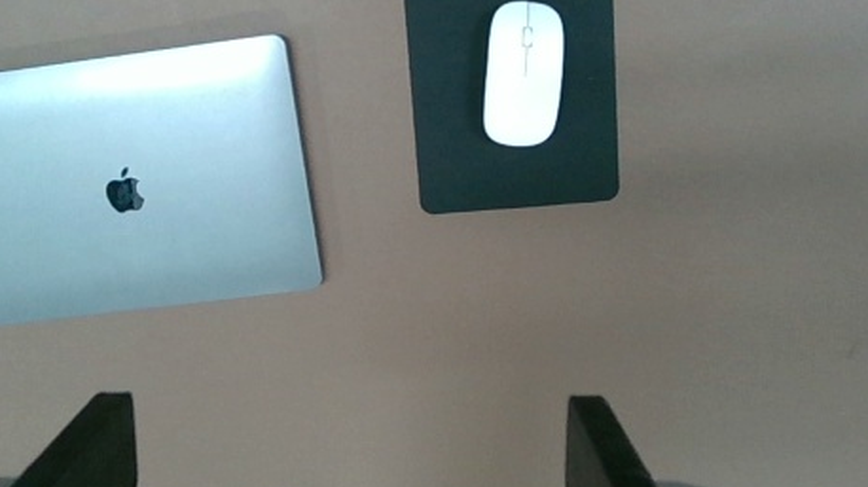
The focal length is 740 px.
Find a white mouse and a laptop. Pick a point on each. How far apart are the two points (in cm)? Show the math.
White mouse: at (524, 86), depth: about 56.7 cm
Laptop: at (118, 184), depth: about 60.6 cm
Offset across the image: about 33.7 cm
Depth offset = 60.6 - 56.7 = 3.9 cm
Total distance = sqrt(offset across the image^2 + depth offset^2) = sqrt(33.7^2 + 3.9^2) = 33.9 cm
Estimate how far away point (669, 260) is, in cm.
62.0
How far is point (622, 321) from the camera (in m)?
0.631
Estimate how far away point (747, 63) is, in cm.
58.8
